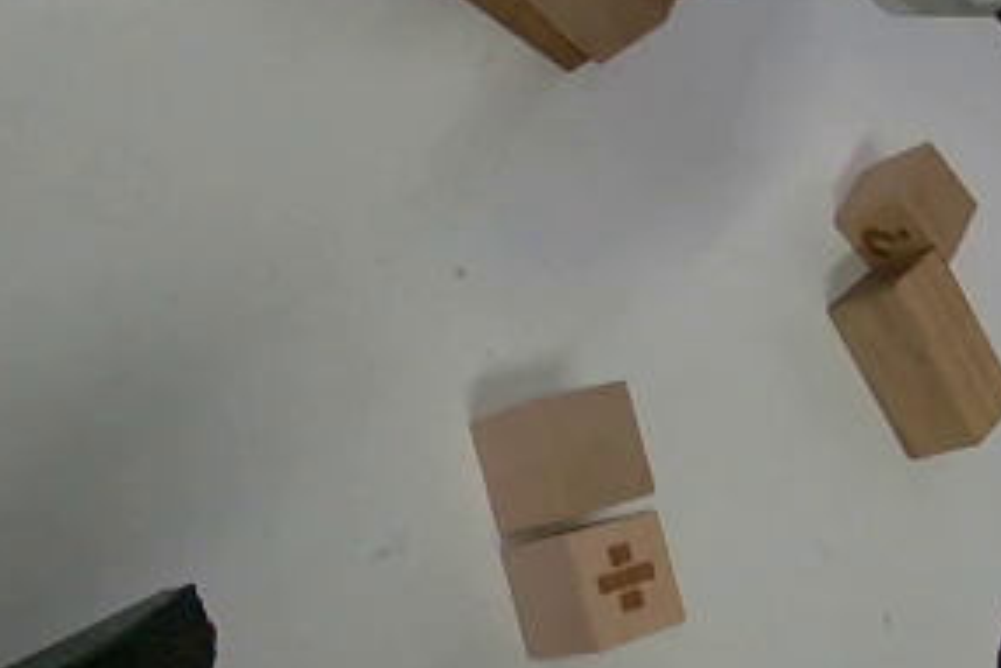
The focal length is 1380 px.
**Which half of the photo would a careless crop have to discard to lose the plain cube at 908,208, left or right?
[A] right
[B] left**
A

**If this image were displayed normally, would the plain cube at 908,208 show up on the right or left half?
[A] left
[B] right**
B

